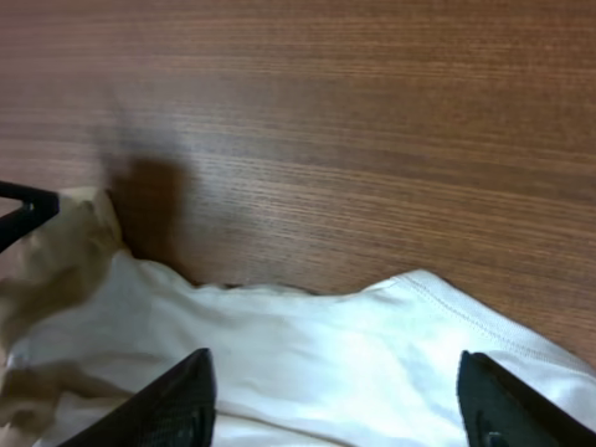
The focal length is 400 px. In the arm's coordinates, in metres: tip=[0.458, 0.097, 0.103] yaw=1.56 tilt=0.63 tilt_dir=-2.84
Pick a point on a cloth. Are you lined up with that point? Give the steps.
Cloth: at (338, 364)
Spot straight below the gripper: (396, 328)
Offset right in the image: about -0.031 m
Offset up in the image: about -0.019 m
Image right, in the arm's axes = (cos(yaw), sin(yaw)) = (cos(1.56), sin(1.56)) = (0.011, 1.000)
Image up, in the arm's axes = (-sin(yaw), cos(yaw)) = (-1.000, 0.011)
Move = offset right * image right + offset up * image up = -0.031 * (0.011, 1.000) + (-0.019) * (-1.000, 0.011) = (0.019, -0.031) m
Goal = tip + move = (0.458, 0.097) + (0.019, -0.031) = (0.477, 0.066) m
Distance to move = sqrt(0.019^2 + (-0.031)^2) = 0.036 m
Lined up (within 0.02 m)? 0.036 >= 0.02, so no
